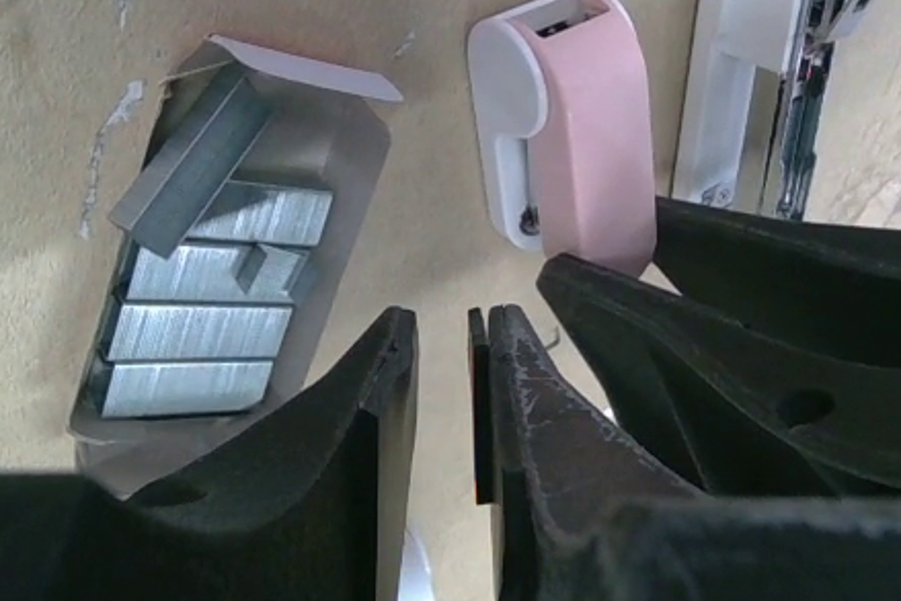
Looking down the gripper's axis, the fingertips are behind the pink stapler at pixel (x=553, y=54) by 50 mm.
With the gripper as reference, the pink stapler sits to the right.
